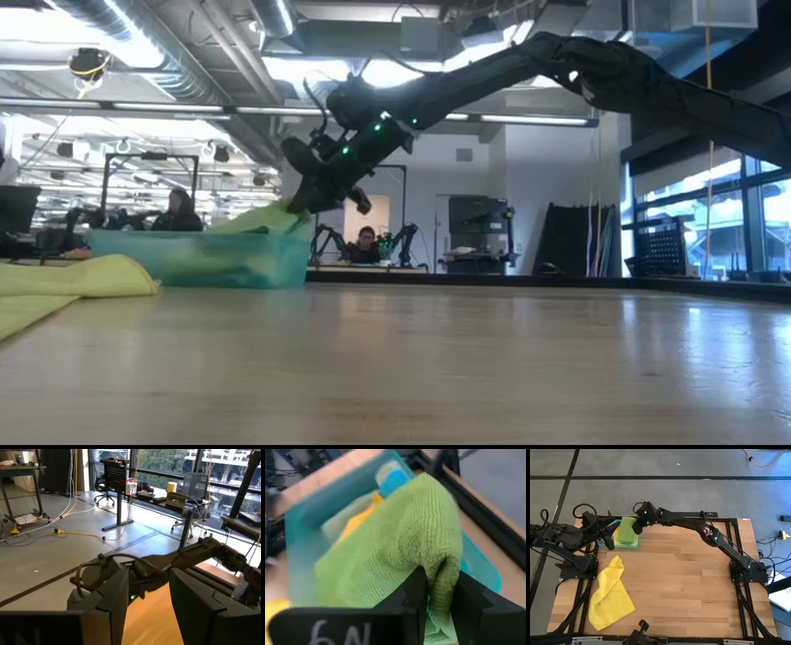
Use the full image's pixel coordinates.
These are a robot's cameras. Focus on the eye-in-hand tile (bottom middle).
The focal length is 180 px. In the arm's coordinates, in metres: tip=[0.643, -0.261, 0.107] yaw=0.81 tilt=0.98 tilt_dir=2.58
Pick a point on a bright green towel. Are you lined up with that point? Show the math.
Bright green towel: at (402, 542)
Going straight down, the gripper lands at: (433, 576)
Gap right in the picture ≈ -0.018 m
Gap up in the picture ≈ 0.022 m
Picture right, in the arm's axes = (cos(yaw), sin(yaw)) = (cos(0.81), sin(0.81)) = (0.689, 0.724)
Picture up, in the arm's axes = (-sin(yaw), cos(yaw)) = (-0.724, 0.689)
Move = gap right · picture right + gap up · picture up = -0.018 · (0.689, 0.724) + 0.022 · (-0.724, 0.689) = (-0.028, 0.002) m
Target = tip + move = (0.643, -0.261) + (-0.028, 0.002) = (0.615, -0.259) m
Length of the move = √((-0.028)² + 0.002²) = 0.028 m
Lined up (within 0.02 m)? 0.028 ≥ 0.02, so no
